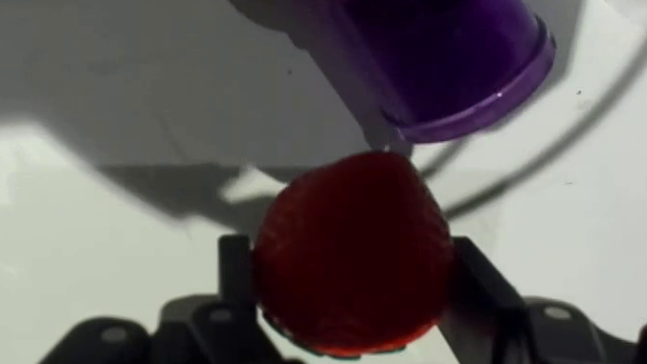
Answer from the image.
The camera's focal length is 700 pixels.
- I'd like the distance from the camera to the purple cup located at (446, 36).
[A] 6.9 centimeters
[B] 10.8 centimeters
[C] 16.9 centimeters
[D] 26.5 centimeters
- [C]
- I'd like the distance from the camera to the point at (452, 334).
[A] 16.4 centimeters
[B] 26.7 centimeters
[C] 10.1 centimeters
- [A]
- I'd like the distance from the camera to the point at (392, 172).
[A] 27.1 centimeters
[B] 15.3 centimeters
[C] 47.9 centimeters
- [B]
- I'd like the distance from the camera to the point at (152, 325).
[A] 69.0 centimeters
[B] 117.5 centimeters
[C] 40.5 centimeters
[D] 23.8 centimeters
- [D]
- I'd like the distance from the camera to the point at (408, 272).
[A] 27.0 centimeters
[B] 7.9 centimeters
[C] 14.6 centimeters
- [C]
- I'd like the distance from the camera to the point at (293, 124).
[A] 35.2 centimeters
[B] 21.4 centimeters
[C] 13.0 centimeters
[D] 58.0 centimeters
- [B]
